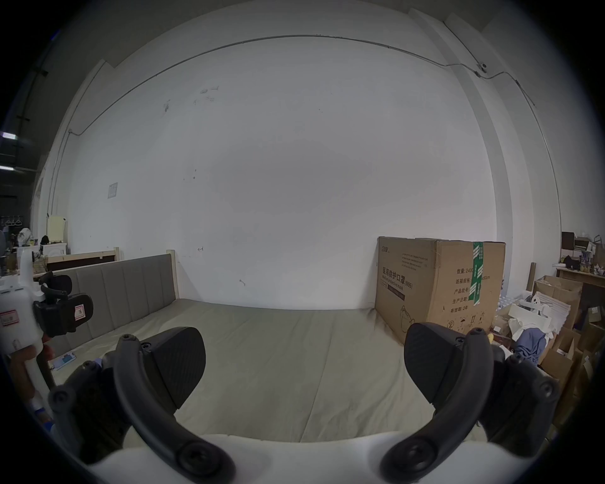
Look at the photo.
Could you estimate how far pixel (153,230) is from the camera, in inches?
47.0 in.
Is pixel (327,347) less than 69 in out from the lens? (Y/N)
Y.
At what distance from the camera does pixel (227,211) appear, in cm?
117.1 cm.
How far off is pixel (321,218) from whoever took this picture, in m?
1.154 m.
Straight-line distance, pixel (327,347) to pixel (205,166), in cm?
141.9 cm.
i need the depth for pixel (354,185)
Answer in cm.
113.5 cm.
